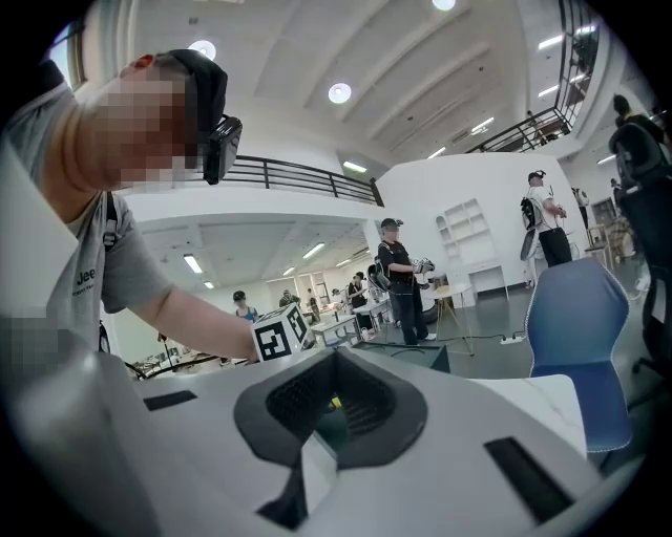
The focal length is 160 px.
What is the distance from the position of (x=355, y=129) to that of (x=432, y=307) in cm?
605.1

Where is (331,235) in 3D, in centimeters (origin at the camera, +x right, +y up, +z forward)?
(-15.5, 94.3, 432.9)

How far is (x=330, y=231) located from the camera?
13.327ft

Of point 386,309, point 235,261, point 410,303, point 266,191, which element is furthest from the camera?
point 235,261

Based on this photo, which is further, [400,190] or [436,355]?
[400,190]

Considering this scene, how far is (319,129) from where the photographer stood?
3540 mm

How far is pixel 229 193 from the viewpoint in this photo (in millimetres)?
1878

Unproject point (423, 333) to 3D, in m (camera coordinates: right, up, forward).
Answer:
(1.148, -0.842, 1.870)

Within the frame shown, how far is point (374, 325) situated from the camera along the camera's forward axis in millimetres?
2990

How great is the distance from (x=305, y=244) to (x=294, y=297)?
59.17 inches

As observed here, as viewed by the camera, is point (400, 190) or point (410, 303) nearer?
point (410, 303)

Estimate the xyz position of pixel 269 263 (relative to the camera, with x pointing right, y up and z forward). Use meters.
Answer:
(-2.245, 0.190, 5.042)

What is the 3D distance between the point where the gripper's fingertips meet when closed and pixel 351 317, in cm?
264.6

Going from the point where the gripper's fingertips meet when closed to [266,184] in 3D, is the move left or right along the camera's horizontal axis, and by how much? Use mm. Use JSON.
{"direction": "left", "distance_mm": 1201}

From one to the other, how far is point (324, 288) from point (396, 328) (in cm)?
435.1

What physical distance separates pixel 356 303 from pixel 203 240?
332.9cm

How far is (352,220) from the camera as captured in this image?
10.801ft

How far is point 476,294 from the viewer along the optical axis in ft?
8.093

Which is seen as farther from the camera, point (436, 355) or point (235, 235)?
point (235, 235)

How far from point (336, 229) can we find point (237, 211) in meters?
2.545

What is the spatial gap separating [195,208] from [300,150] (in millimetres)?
2691

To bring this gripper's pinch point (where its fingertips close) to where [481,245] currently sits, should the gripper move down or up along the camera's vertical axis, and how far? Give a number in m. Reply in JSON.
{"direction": "up", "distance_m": 0.495}

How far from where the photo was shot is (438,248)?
300.5 centimetres

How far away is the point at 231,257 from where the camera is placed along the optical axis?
365.8cm

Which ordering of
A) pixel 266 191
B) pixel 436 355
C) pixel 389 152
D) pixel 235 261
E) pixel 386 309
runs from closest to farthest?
pixel 436 355, pixel 266 191, pixel 386 309, pixel 235 261, pixel 389 152

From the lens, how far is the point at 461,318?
6.755 ft

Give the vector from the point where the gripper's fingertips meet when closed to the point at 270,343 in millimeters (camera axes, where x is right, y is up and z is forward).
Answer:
(-95, -61, 114)
